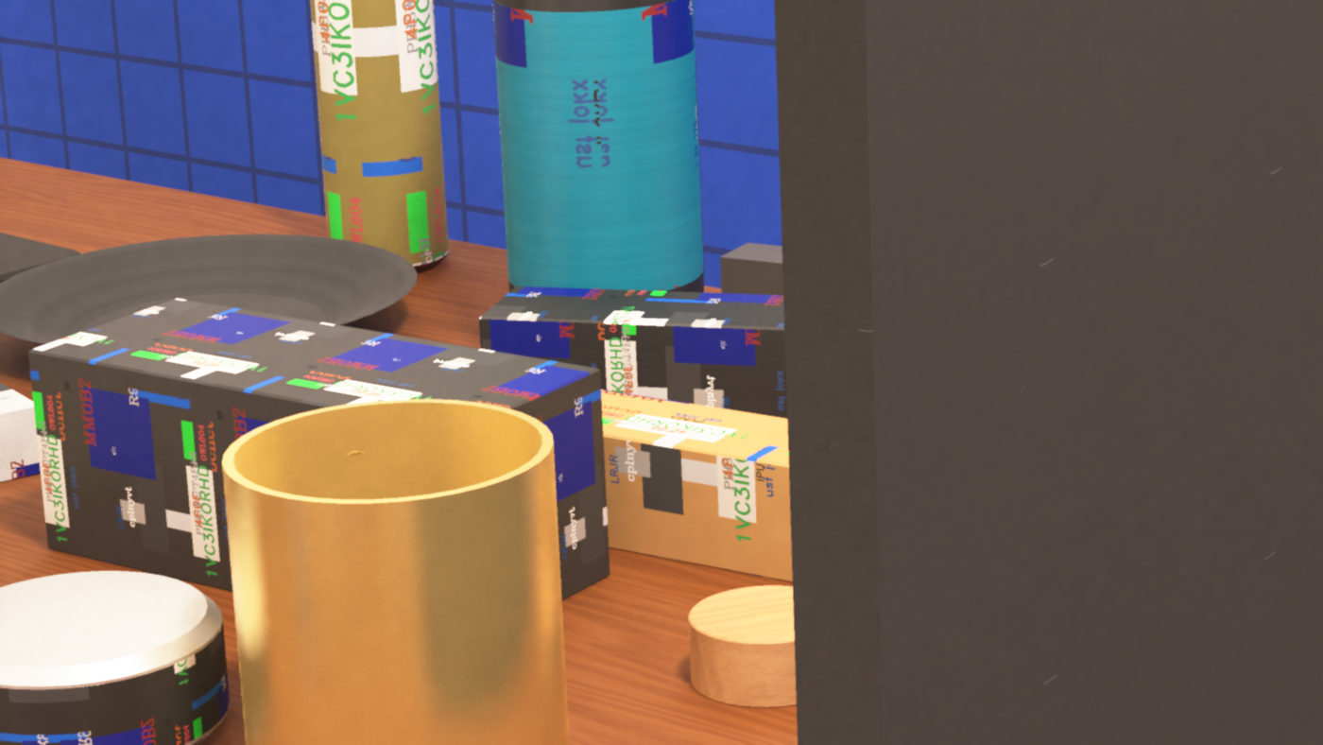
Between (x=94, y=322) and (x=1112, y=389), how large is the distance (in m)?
0.796

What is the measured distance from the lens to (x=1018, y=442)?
0.621 metres

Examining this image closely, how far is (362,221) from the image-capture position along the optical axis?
1425 mm

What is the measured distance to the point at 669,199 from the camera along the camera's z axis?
1238mm

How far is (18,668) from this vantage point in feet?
3.000

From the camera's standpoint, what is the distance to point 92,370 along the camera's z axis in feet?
3.528

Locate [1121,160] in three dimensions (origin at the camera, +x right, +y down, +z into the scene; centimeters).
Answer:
(8.9, -4.1, 63.3)

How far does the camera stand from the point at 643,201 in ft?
4.039

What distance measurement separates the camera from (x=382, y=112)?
1.410m

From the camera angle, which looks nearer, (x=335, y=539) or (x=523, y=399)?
(x=335, y=539)

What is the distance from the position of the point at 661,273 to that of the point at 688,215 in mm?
26

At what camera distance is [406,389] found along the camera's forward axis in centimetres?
103.0

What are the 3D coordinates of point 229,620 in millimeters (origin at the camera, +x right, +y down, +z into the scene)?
(-138, 79, 1041)

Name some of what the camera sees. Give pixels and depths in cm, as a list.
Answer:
- cylinder (745, 647): 94.9 cm

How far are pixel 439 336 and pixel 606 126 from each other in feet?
0.533

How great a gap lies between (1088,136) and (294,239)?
841mm

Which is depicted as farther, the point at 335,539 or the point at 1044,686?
the point at 335,539

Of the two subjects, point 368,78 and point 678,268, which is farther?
point 368,78
